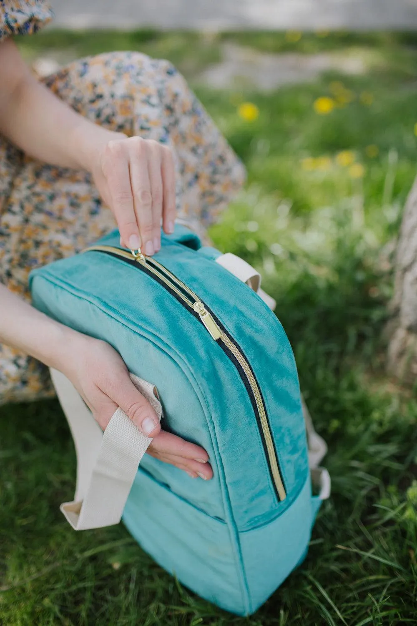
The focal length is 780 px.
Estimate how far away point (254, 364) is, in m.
0.650
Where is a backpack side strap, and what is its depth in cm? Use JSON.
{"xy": [102, 456], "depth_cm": 67.5}
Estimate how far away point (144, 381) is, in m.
0.666
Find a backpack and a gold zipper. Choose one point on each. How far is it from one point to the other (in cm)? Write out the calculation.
Backpack: at (196, 400), depth ≈ 63.6 cm
Gold zipper: at (216, 335), depth ≈ 64.4 cm
Offset across the image ≈ 5.5 cm
Depth offset = 64.4 - 63.6 = 0.8 cm
Total distance = √(offset across the image² + depth offset²) = √(5.5² + 0.8²) = 5.6 cm
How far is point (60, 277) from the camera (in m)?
0.732
